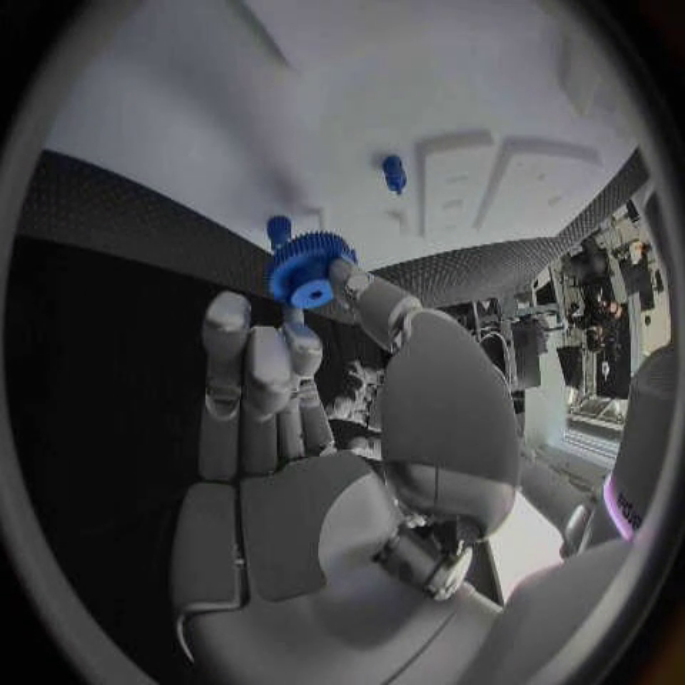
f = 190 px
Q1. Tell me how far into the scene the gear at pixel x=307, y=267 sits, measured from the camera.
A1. 11.5 centimetres

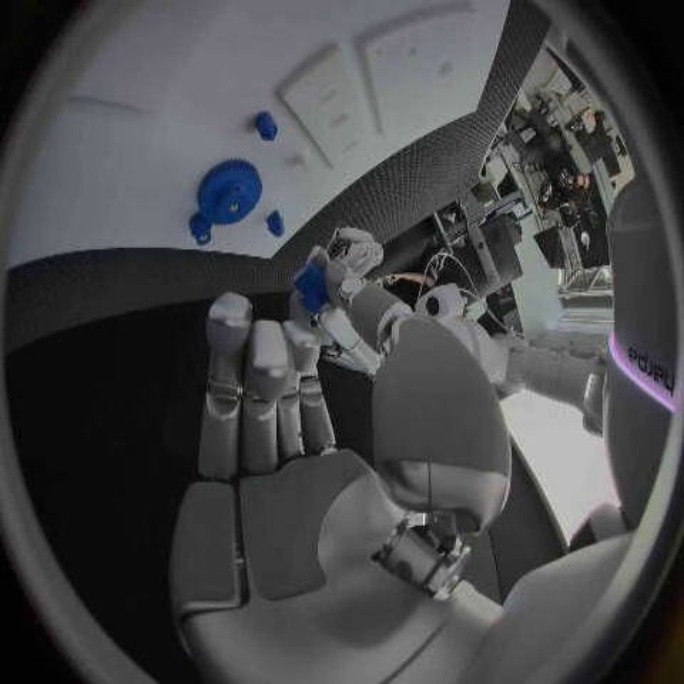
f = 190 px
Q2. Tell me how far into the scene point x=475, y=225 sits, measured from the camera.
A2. 103.2 centimetres

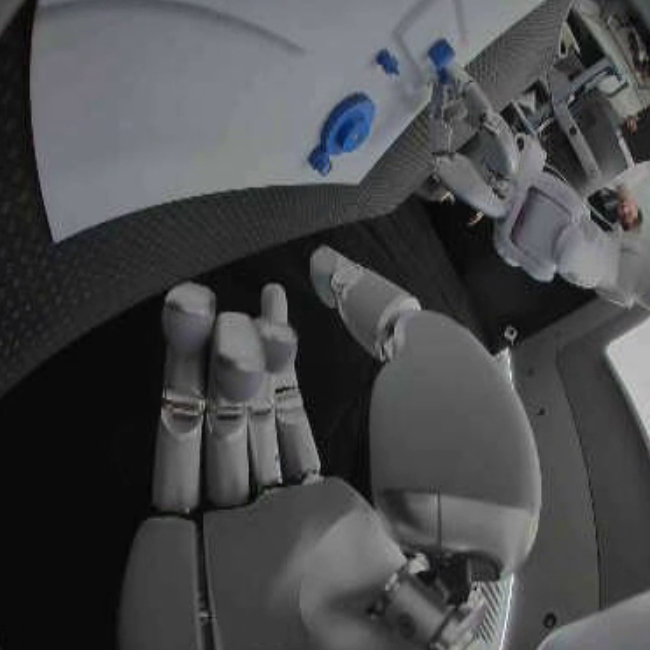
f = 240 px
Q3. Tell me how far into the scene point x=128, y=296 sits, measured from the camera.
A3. 18.0 centimetres

